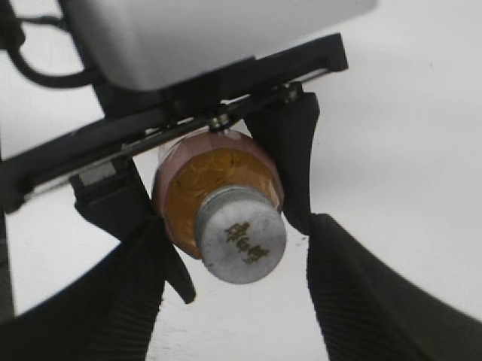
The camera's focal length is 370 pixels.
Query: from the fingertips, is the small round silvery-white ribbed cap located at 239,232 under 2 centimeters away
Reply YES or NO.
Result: YES.
